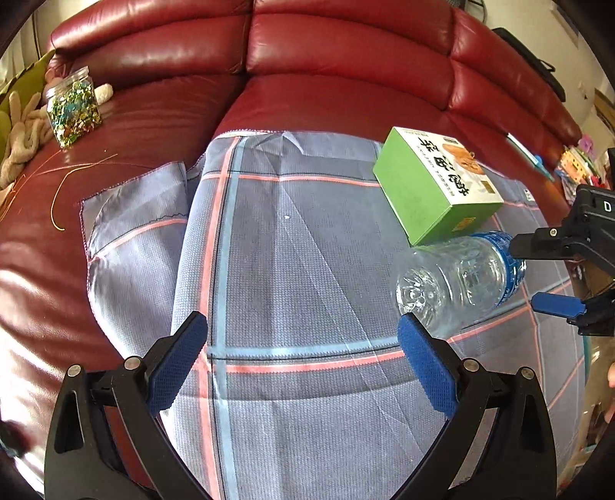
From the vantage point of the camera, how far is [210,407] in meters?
0.116

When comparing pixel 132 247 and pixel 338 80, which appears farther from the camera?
pixel 338 80

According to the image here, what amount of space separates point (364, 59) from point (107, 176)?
2.359 ft

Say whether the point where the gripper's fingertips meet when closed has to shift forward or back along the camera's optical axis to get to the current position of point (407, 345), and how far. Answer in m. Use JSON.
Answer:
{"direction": "back", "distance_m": 0.036}

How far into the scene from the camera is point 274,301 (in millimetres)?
158

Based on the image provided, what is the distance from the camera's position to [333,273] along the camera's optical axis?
174mm

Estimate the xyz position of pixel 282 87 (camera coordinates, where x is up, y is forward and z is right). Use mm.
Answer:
(390, 469, -43)

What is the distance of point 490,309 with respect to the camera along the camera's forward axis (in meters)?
0.128

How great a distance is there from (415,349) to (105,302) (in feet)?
0.787

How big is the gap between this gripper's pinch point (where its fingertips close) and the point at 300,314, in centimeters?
2.6

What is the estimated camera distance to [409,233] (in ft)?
0.646

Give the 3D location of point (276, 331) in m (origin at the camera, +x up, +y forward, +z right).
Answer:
(-0.053, 0.147, -0.016)

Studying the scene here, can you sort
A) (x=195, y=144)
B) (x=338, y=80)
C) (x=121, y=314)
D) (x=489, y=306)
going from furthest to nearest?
(x=338, y=80), (x=195, y=144), (x=121, y=314), (x=489, y=306)

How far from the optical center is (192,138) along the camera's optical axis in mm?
310

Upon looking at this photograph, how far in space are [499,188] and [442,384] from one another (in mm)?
384

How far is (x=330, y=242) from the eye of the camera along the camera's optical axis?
0.613 feet

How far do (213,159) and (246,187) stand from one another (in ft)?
0.191

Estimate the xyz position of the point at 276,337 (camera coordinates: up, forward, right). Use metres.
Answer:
(-0.057, 0.145, -0.015)

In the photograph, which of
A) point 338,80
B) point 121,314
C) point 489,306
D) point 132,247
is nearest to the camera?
point 489,306

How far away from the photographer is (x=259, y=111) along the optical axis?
1.234ft

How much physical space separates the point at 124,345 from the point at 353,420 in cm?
18.8

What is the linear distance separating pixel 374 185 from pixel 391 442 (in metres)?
0.231

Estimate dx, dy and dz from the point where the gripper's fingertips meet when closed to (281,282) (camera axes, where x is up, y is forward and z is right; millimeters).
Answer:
(12, 35, -13)

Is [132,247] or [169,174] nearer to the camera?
[132,247]

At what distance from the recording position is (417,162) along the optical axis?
6.55 inches

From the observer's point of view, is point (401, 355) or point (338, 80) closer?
point (401, 355)

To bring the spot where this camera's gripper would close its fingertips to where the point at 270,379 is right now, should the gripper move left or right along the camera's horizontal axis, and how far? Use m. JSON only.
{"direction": "left", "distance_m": 0.019}
